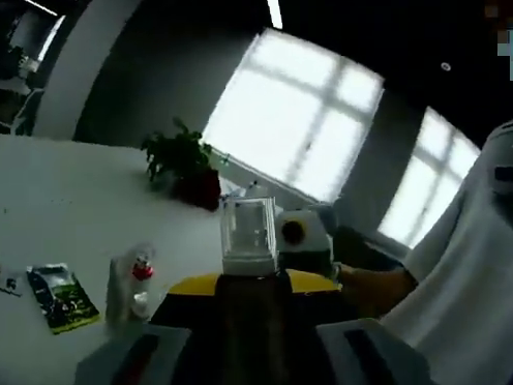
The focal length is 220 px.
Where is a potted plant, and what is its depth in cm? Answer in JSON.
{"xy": [178, 156], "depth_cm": 103.6}
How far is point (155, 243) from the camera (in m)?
0.620
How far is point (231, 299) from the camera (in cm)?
9.9
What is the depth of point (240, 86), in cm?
260.5
